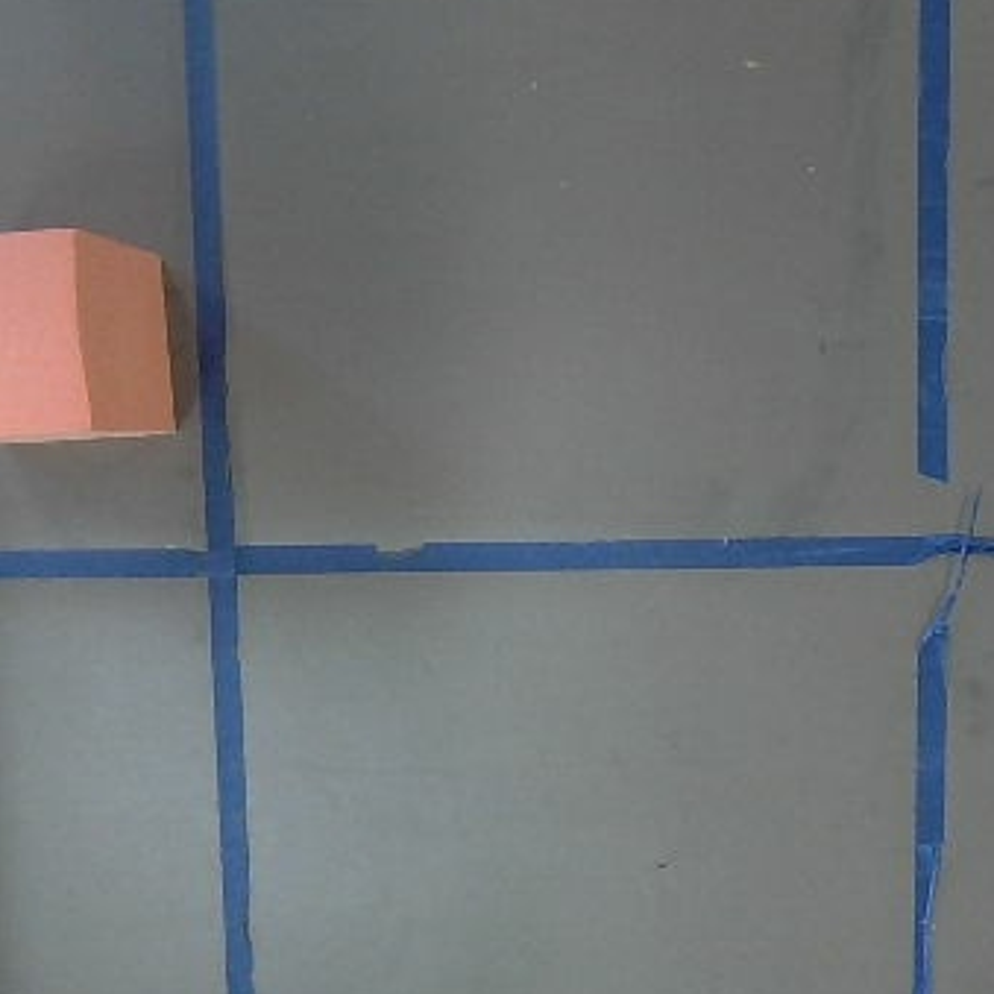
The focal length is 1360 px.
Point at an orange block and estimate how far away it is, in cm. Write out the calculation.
Location: (30, 332)
Endpoints: (21, 231), (38, 439)
Span in the image = √((38 − 21)² + (439 − 231)²) = 209 px
Real span ≈ 6.2 cm
Depth = focal length × real span / span in the image = 1360 × 6.2 / 209 = 40.3 cm
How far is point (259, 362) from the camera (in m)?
0.467
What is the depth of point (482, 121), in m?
0.454
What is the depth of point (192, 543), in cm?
47.5
